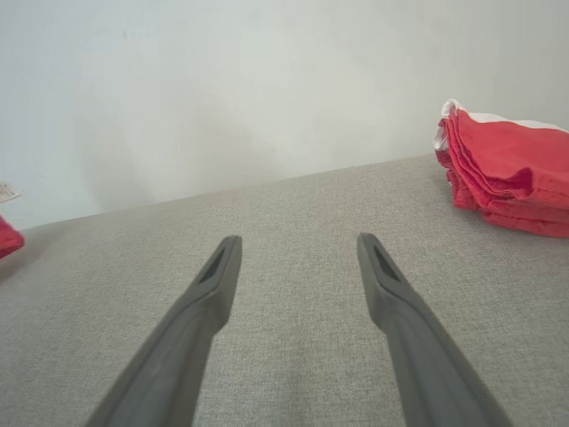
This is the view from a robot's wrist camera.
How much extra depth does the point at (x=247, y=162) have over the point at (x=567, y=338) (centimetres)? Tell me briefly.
Estimated 45.7 cm.
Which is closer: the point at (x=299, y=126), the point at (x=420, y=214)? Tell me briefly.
The point at (x=420, y=214), it seems.
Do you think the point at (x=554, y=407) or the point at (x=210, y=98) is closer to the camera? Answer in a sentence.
The point at (x=554, y=407) is in front.
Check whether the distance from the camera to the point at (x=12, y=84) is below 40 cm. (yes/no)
No.
